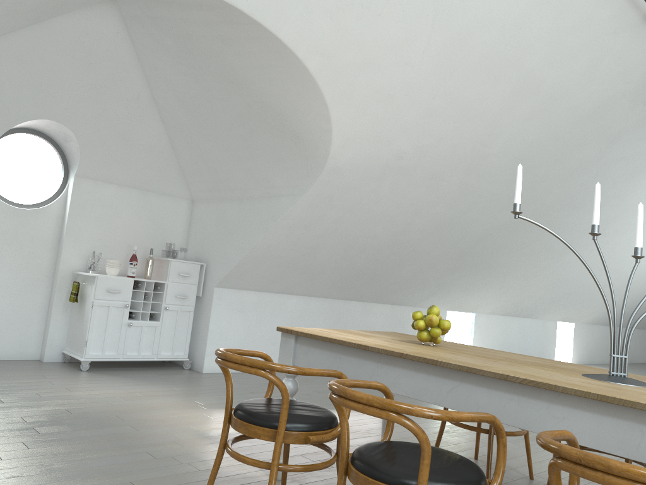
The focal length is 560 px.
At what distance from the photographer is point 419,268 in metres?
7.31

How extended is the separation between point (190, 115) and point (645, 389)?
437 cm

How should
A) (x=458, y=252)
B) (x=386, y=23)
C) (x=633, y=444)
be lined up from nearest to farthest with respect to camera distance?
(x=633, y=444)
(x=386, y=23)
(x=458, y=252)

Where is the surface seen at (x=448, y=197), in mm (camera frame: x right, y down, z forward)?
(1358, -300, 6066)

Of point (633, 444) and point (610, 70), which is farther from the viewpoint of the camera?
point (610, 70)

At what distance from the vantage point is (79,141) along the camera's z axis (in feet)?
17.8

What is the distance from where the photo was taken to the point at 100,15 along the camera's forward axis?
4.61 metres

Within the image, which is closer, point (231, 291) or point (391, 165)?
point (391, 165)

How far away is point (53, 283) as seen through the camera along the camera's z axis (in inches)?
222

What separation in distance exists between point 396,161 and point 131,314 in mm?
3052

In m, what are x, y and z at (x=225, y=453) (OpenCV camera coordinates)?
(-0.58, 1.35, 3.31)

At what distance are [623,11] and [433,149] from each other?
1875mm

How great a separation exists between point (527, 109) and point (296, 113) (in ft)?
7.27

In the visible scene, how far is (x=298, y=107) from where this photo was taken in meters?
4.49

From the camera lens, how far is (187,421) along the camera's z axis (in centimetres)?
393

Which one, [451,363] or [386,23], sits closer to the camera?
[451,363]

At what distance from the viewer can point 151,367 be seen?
19.3 feet

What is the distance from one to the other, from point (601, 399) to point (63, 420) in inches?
126

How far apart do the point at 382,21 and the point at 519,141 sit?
2432mm

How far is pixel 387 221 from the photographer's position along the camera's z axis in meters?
6.05

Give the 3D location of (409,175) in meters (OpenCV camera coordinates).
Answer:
(0.85, -0.49, 5.46)

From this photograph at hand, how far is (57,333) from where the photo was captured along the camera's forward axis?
18.3ft

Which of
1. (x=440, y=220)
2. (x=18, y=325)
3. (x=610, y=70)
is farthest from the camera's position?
(x=440, y=220)
